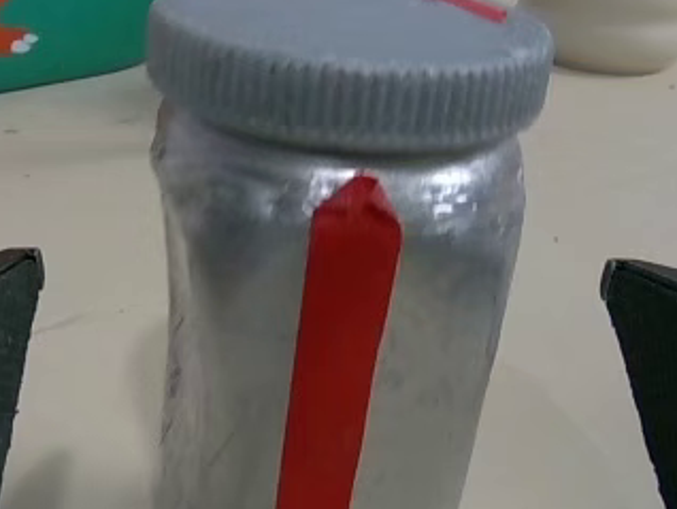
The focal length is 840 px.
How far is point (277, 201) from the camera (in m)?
0.085
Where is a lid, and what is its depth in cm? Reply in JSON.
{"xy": [350, 52], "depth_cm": 7.9}
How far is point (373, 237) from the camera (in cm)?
8.5
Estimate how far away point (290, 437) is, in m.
0.098
